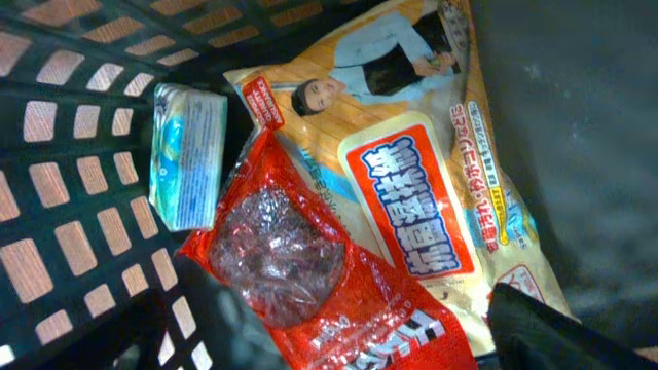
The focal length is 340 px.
Prompt: The gripper tips — how far from the red label seen at [411, 175]? Answer in cm. Digits only.
Response: 9.4

Prompt: Tell me the end-effector-frame translation to the blue-and-white pack seen at [187, 154]. Answer in cm.
Response: left by 7.2 / up by 1.2 / forward by 8.9

Prompt: How far must you still advance to be level with the red snack packet seen at [309, 271]? Answer in cm. Digits only.
Response: 6.6

Prompt: State the lateral offset of the red snack packet seen at [309, 271] with respect to the gripper tips. Answer in cm.
Response: left by 1.0

